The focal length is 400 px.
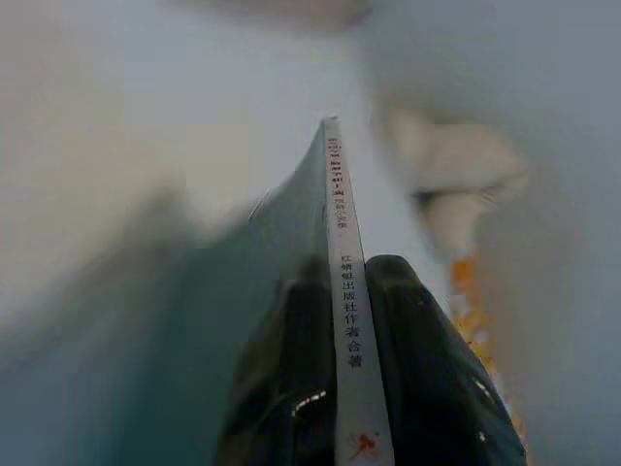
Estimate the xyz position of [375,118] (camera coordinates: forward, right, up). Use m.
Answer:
(0.959, 0.148, 0.276)

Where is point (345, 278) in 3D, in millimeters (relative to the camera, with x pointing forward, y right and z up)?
(85, 7, -10)

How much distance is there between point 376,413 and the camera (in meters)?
0.063

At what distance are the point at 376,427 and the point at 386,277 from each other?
28 mm

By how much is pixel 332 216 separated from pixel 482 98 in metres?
0.964

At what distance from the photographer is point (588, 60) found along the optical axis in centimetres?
81.7

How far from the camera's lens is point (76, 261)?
20.5 cm

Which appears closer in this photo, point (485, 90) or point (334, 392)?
point (334, 392)

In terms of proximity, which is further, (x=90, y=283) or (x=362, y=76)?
(x=362, y=76)

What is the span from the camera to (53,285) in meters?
0.191

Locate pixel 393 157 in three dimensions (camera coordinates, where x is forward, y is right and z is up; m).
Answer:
(1.003, 0.201, 0.190)

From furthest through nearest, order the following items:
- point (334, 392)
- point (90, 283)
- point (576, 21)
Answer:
point (576, 21), point (90, 283), point (334, 392)

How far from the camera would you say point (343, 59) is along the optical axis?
2.855ft

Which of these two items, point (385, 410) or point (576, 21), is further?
point (576, 21)

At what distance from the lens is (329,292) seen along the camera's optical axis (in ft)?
0.248

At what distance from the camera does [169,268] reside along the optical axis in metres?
0.255

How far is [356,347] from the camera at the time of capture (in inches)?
2.80

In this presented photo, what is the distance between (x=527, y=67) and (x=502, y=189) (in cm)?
31.7

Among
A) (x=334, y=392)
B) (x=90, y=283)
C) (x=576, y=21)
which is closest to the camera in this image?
(x=334, y=392)

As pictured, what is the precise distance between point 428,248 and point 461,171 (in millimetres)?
226

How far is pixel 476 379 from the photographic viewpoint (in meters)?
0.061

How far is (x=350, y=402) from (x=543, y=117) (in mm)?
1015
